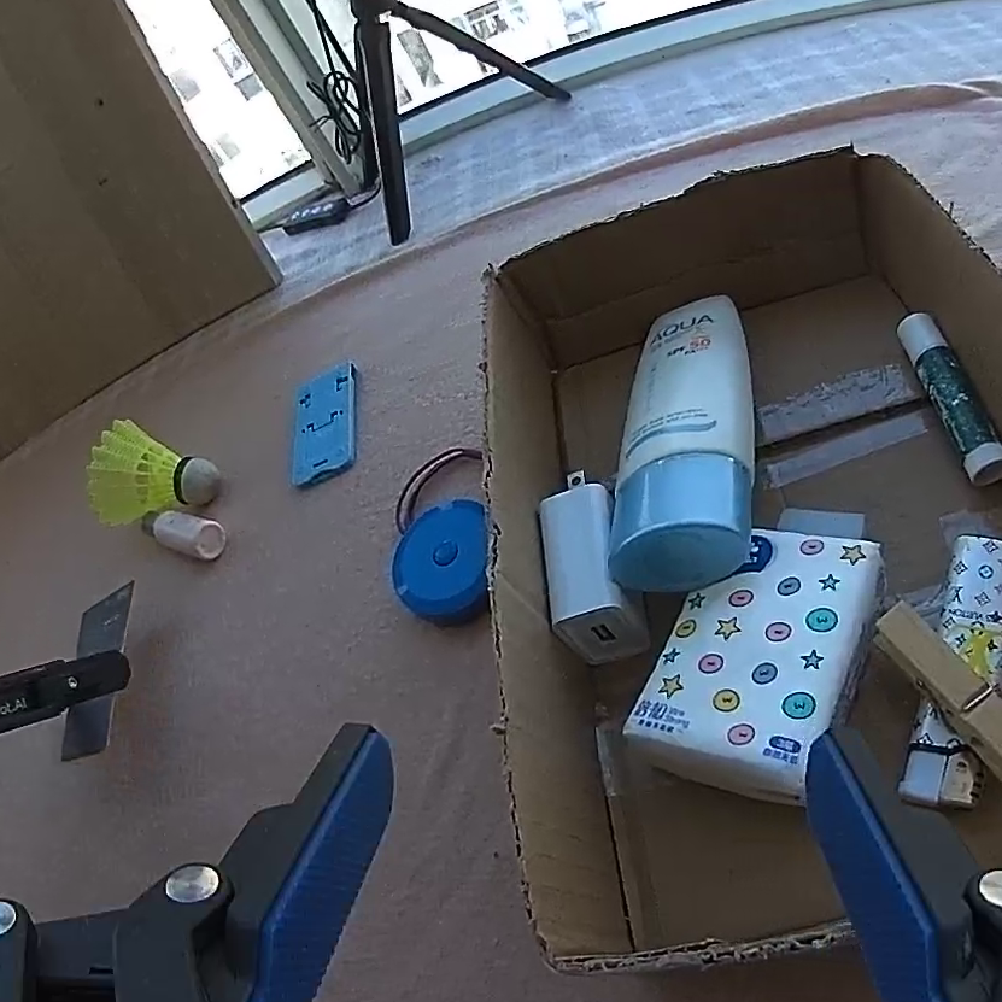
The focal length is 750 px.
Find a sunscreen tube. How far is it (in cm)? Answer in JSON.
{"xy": [690, 443], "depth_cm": 22.0}
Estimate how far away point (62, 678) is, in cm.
24.6
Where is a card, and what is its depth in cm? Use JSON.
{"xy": [106, 621], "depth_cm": 34.4}
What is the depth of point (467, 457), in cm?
32.6
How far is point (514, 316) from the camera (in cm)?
29.6
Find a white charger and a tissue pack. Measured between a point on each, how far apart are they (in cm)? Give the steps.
White charger: pixel (587, 575), depth ≈ 22.1 cm
Tissue pack: pixel (762, 660), depth ≈ 19.0 cm
Gap across the image ≈ 5.0 cm
Depth gap = 22.1 - 19.0 = 3.1 cm
Total distance = sqrt(gap across the image^2 + depth gap^2) = sqrt(5.0^2 + 3.1^2) = 5.9 cm
